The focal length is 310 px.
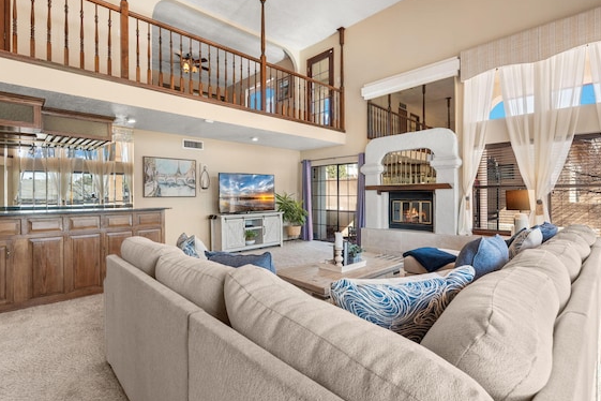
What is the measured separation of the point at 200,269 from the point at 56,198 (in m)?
4.27

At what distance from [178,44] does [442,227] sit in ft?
20.9

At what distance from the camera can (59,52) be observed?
4.19 metres

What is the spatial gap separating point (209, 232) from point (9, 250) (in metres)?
3.40

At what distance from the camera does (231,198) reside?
6.22m

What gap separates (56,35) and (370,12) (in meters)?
5.07

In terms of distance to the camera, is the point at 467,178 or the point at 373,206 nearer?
the point at 467,178

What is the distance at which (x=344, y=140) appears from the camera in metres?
6.51

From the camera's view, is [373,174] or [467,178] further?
[373,174]

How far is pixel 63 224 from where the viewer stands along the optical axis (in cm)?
331

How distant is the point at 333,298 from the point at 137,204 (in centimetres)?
520

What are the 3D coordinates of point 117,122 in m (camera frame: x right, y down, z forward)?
(-2.75, -1.17, 4.64)

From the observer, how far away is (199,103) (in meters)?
4.34

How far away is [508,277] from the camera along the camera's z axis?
0.92 metres

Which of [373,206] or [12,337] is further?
[373,206]

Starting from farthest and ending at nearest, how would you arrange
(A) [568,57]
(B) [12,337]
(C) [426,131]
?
(C) [426,131]
(A) [568,57]
(B) [12,337]

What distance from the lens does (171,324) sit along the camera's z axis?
112 centimetres

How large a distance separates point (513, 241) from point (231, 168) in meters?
5.29

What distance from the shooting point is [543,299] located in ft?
2.84

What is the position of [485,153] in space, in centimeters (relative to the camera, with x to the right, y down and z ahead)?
(281, -71, 474)

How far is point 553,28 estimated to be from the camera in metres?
3.93

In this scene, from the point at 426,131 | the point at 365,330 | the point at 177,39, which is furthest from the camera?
the point at 177,39

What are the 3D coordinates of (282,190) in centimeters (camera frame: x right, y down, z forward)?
(-44, -25, 745)
